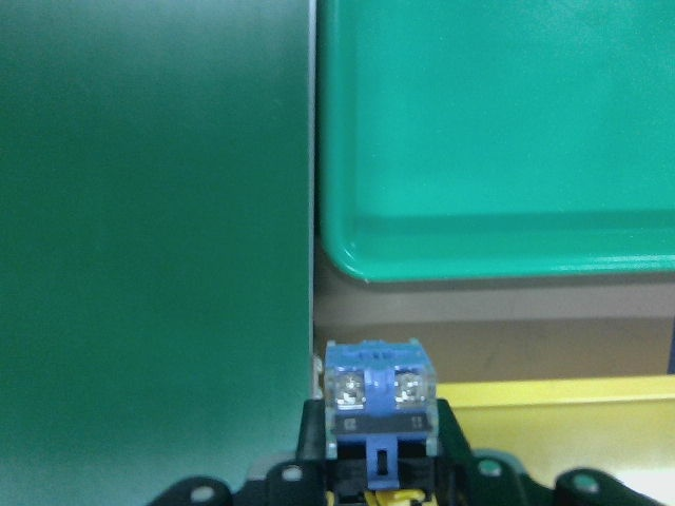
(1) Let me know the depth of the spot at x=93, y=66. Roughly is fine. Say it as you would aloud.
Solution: Nineteen centimetres.
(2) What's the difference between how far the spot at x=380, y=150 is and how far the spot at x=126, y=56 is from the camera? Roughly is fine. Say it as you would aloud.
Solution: Eight centimetres.
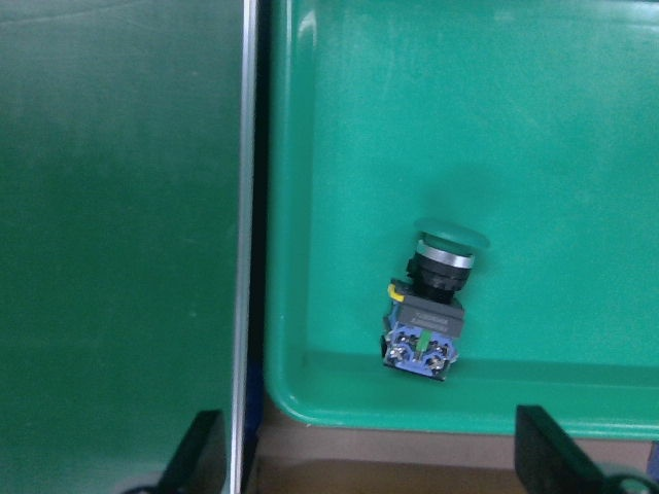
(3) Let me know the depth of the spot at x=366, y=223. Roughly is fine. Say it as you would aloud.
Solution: Twenty-six centimetres.
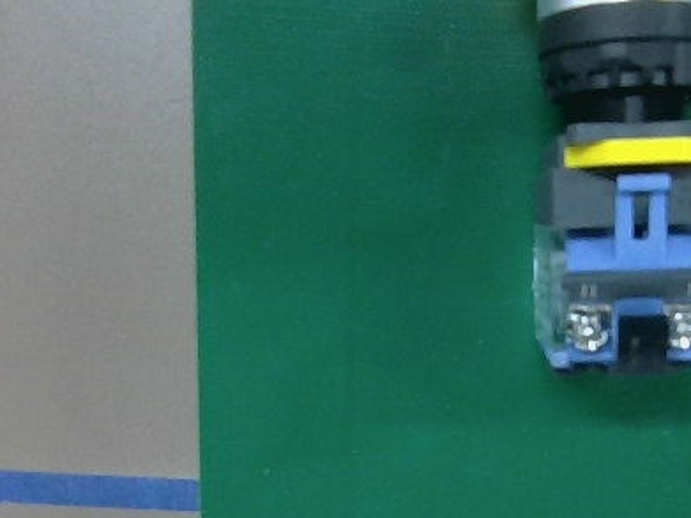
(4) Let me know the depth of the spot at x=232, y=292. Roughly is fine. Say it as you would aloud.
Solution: Seventeen centimetres.
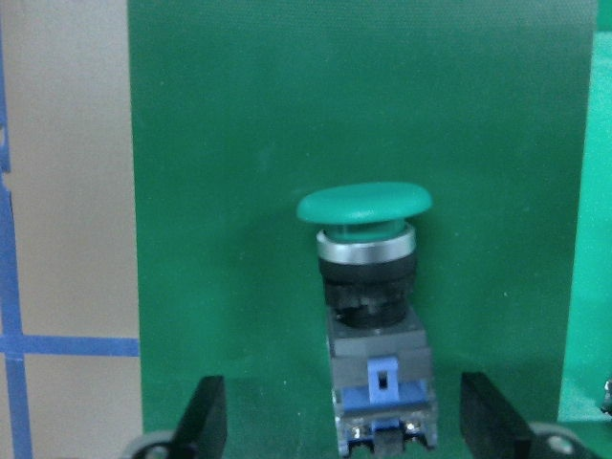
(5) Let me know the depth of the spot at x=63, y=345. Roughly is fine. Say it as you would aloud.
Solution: Twenty-three centimetres.
